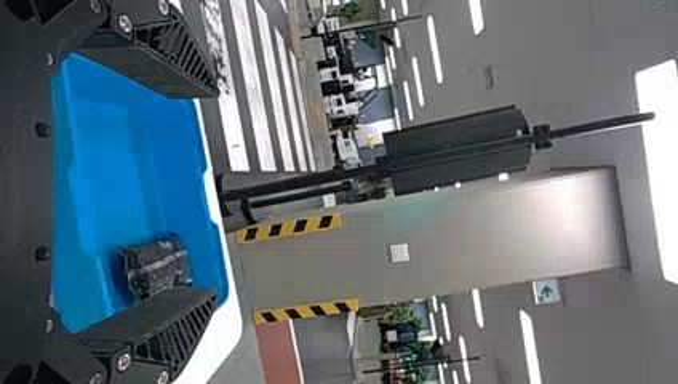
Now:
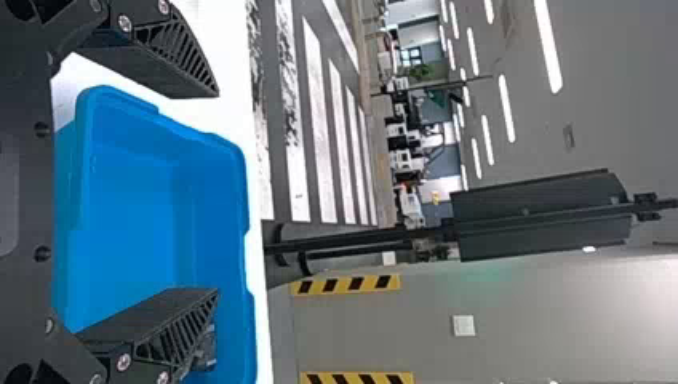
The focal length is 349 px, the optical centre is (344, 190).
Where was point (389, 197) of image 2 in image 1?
[326, 143]
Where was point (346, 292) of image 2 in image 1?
[291, 234]
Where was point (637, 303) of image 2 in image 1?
[536, 218]
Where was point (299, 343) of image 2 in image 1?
[251, 286]
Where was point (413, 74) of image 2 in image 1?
[343, 13]
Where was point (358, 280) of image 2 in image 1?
[302, 223]
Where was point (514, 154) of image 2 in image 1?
[441, 95]
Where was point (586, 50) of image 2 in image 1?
out of view
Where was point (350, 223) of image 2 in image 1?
[290, 170]
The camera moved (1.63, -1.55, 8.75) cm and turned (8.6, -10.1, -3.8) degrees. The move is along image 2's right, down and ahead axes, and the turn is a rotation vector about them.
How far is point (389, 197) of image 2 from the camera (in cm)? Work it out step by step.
In image 1: (326, 143)
Lens distortion: small
With the camera's turn undone = (326, 143) rotated by (-8.6, 10.1, 3.8) degrees = (389, 197)
Parallax in x = 389 - 389 = 0 px, too small to triangulate
Depth by eye ≈ 799.8 cm
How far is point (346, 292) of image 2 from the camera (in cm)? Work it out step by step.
In image 1: (291, 234)
Lens distortion: small
With the camera's turn undone = (291, 234) rotated by (-8.6, 10.1, 3.8) degrees = (348, 286)
Parallax in y = 286 - 292 = -6 px, too small to triangulate
Depth by eye ≈ 241.4 cm
